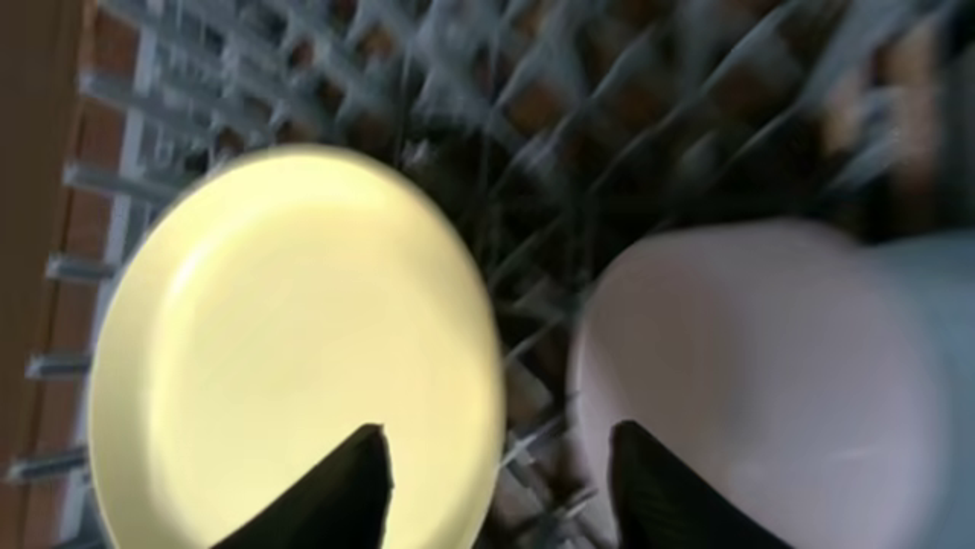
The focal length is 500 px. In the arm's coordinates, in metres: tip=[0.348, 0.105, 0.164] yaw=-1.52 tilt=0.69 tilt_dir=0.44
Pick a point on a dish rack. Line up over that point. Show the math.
Dish rack: pixel (607, 121)
Spot straight below the gripper: (585, 398)
Gap right in the image: about 0.015 m
Gap up in the image: about 0.143 m
Image right, in the arm's axes = (cos(yaw), sin(yaw)) = (cos(-1.52), sin(-1.52)) = (0.051, -0.999)
Image up, in the arm's axes = (-sin(yaw), cos(yaw)) = (0.999, 0.051)
Move = gap right * image right + gap up * image up = 0.015 * (0.051, -0.999) + 0.143 * (0.999, 0.051) = (0.144, -0.008) m
New position = tip + move = (0.348, 0.105) + (0.144, -0.008) = (0.492, 0.097) m
Distance to move = sqrt(0.144^2 + (-0.008)^2) = 0.144 m
Lined up before moving (within 0.02 m)? 0.144 >= 0.02, so no
